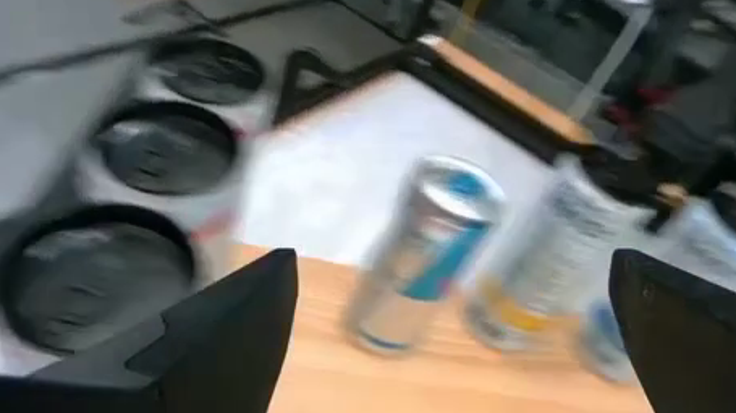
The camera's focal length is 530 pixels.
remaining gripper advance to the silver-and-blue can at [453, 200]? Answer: 156 mm
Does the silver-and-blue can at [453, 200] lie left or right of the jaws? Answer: right
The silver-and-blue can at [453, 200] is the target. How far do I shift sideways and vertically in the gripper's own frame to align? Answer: 16 mm right; 48 mm down
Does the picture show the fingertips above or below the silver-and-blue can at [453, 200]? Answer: below
